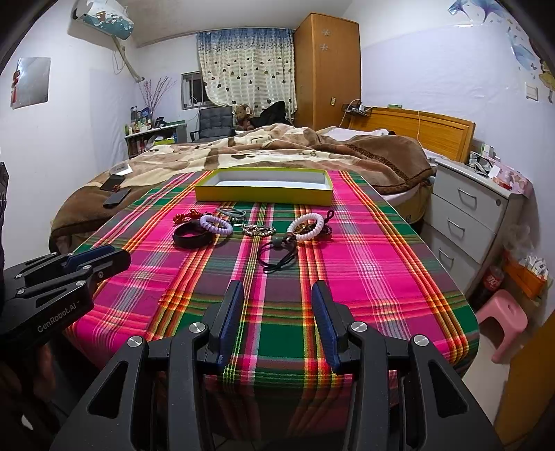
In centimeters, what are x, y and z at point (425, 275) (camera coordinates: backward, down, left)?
(-22.3, 5.5, -19.4)

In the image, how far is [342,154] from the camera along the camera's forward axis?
1.13 metres

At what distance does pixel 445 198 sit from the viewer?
70.2 centimetres

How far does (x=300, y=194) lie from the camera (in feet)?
1.29

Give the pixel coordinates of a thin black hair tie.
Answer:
[278,256]

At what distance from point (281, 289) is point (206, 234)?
134mm

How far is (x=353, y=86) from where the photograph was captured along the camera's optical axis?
1.81m

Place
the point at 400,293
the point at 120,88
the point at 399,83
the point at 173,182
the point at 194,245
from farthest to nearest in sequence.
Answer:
the point at 120,88
the point at 399,83
the point at 173,182
the point at 194,245
the point at 400,293

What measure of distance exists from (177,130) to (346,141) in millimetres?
1950

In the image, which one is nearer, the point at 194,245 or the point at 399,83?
the point at 194,245

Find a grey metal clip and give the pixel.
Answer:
(231, 212)

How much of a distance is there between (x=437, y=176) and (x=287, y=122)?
2.31 meters

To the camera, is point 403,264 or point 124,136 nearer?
point 403,264

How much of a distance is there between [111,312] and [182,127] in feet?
9.04

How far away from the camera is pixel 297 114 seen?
7.991ft

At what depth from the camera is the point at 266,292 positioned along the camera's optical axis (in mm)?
213

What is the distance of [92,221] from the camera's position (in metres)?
0.55

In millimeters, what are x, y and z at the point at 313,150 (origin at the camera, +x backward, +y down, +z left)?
(-1198, -490, -221)

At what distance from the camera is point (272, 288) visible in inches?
8.59
